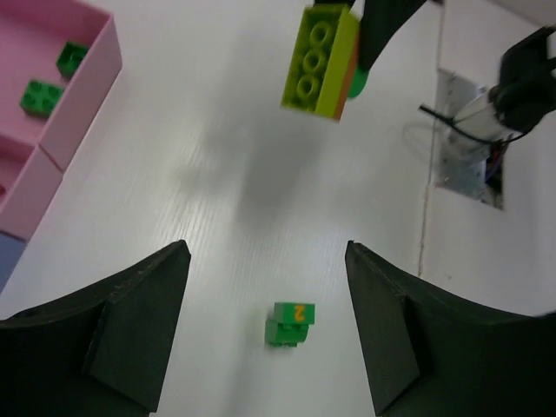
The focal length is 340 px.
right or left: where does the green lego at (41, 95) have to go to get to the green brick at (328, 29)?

right

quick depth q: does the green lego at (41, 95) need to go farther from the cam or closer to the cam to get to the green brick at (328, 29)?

closer

